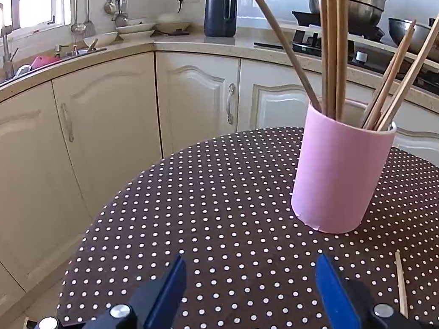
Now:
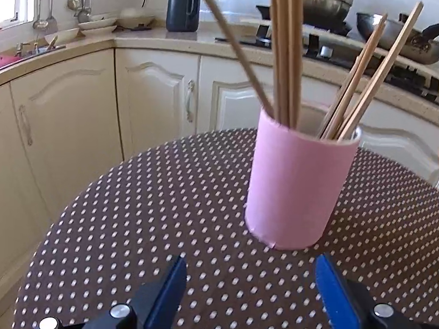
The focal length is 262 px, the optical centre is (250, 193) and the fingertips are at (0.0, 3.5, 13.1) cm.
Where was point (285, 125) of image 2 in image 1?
[331, 117]
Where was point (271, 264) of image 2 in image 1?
[315, 246]
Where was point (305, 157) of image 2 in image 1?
[348, 146]
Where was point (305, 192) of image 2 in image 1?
[348, 177]
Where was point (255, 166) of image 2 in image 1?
[302, 155]
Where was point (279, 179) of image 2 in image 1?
[324, 168]
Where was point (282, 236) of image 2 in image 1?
[325, 221]
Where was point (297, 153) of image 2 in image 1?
[341, 142]
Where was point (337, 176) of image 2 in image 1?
[377, 163]
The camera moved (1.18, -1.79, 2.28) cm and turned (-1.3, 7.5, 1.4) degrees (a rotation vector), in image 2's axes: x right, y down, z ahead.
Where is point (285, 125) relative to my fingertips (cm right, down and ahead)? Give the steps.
In image 1: (331, 117)
Lens distortion: too large to triangulate
Depth ≈ 16.8 cm
Right of the camera ≈ 2.3 cm
Down from the camera ≈ -4.5 cm
Offset = (right, down, depth) - fingertips = (2.3, -4.5, 16.8) - (0.0, 3.5, 13.1) = (2.3, -8.0, 3.7) cm
Between the fingers? no
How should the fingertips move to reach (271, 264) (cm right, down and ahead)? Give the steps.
In image 1: (315, 246)
Lens distortion: small
With the camera's turn undone = (315, 246) rotated by (1.3, -7.5, -1.4) degrees = (281, 238)
Parallax in y = 238 - 264 = -26 px
Pixels from centre = 238 - 193 = 45 px
Depth = (focal length * move down - pixels from centre * move ahead) / parallax = (262 * (-1.79) - 45 * 2.28) / (-26) = (-468.98 - 102.6) / (-26) = -571.58 / (-26) = 22.0 cm
Right of the camera ≈ 1.8 cm
Down from the camera ≈ 6.2 cm
Offset = (right, down, depth) - fingertips = (1.8, 6.2, 22.0) - (0.0, 3.5, 13.1) = (1.8, 2.7, 8.9) cm
Between the fingers? no
